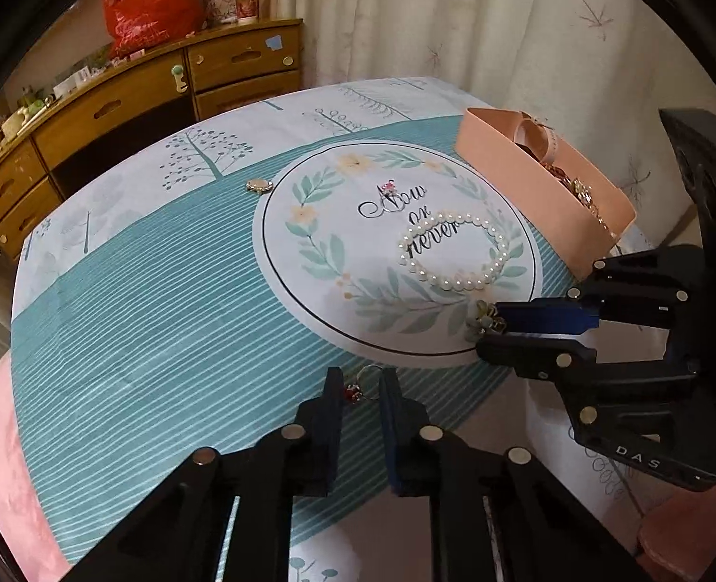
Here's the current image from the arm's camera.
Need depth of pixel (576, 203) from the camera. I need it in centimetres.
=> 15.8 cm
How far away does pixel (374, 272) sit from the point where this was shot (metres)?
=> 0.162 m
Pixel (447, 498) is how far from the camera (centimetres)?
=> 5.1 cm
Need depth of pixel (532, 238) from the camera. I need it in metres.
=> 0.196 m
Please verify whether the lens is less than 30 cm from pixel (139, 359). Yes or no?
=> yes
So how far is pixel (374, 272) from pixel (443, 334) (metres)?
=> 0.051 m
